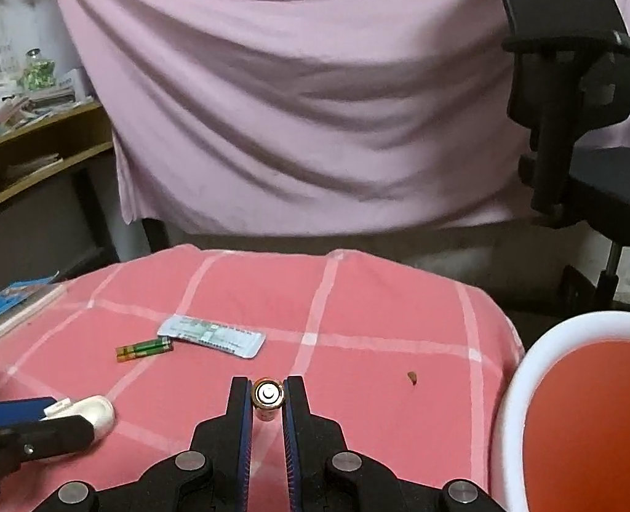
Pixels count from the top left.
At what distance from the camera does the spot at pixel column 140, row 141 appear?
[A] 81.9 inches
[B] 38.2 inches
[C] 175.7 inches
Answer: [B] 38.2 inches
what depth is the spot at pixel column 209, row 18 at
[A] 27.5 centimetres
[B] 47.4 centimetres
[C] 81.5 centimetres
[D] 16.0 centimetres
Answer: [C] 81.5 centimetres
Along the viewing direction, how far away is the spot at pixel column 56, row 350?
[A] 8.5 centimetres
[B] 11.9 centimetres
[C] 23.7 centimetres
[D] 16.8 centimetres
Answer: [C] 23.7 centimetres
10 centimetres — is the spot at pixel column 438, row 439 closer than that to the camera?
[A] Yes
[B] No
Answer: [B] No
